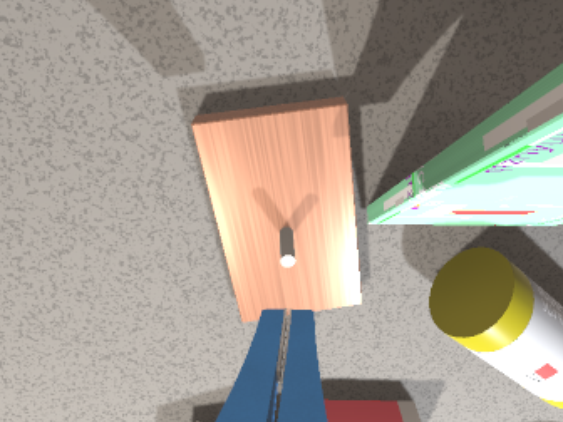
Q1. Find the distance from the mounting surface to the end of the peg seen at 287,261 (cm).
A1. approx. 2.0 cm

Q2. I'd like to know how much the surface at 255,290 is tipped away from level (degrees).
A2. approx. 0°

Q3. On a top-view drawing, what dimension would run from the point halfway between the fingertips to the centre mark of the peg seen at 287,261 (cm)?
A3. approx. 0.3 cm

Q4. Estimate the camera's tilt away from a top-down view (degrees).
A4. approx. 30°

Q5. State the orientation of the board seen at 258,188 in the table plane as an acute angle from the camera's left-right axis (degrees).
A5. approx. 81°

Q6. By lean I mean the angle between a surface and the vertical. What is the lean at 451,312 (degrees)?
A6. approx. 0°

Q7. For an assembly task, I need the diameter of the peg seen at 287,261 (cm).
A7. approx. 0.6 cm

